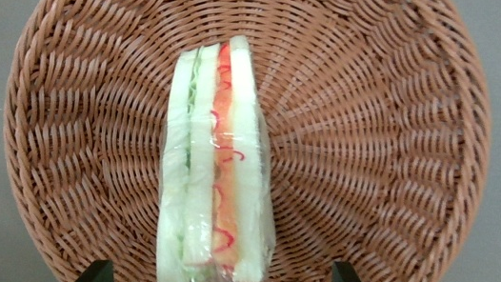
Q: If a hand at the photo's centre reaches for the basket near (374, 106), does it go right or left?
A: right
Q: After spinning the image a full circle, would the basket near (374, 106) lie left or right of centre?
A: right
